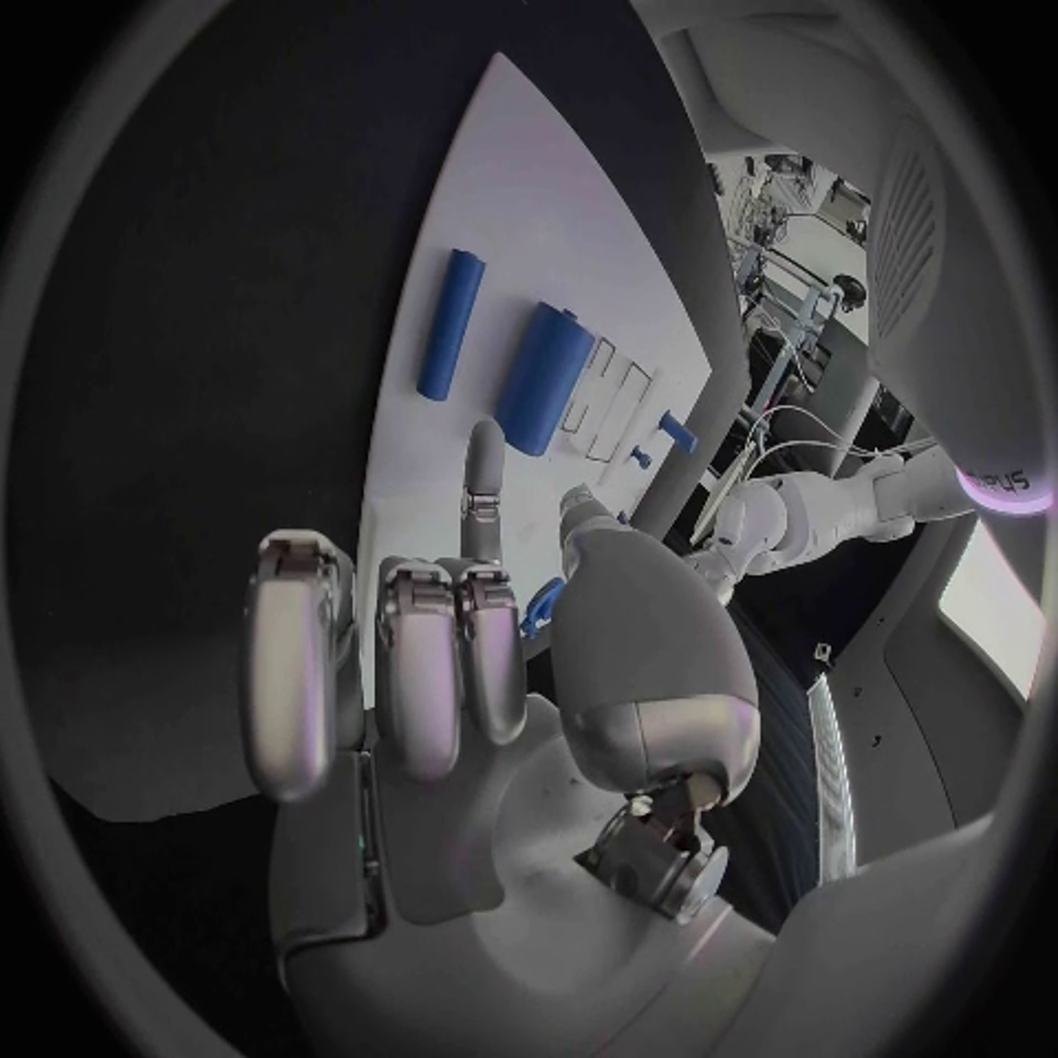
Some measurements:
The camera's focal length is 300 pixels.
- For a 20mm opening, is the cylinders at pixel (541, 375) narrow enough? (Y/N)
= N
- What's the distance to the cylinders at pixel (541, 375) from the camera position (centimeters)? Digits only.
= 14
